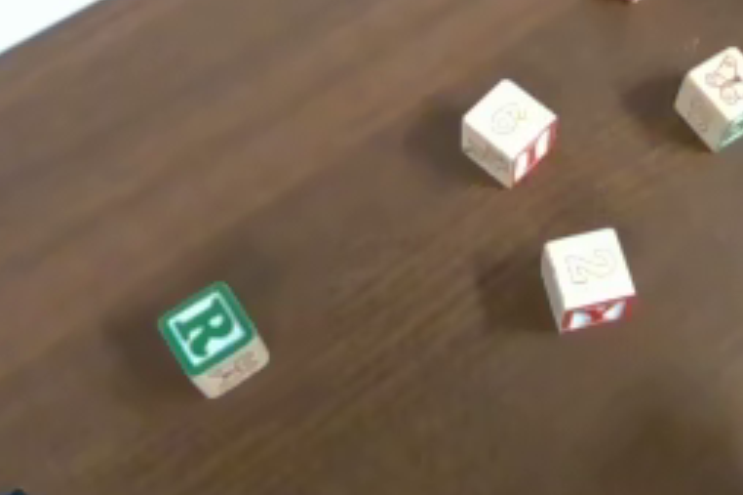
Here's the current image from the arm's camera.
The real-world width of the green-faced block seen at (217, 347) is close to 0.031 m.
